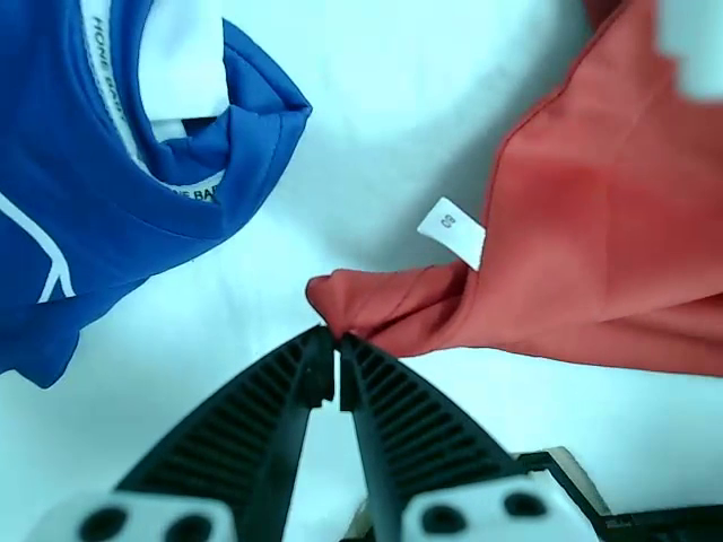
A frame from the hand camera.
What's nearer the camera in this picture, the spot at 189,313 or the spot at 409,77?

spot at 409,77

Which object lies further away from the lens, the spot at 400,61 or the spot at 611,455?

spot at 611,455

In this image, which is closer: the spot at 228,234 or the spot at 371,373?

spot at 371,373

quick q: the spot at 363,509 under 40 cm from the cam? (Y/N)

Y

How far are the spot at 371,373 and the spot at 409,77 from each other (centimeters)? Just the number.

10.9

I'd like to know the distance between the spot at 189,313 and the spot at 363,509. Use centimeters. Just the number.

13.7

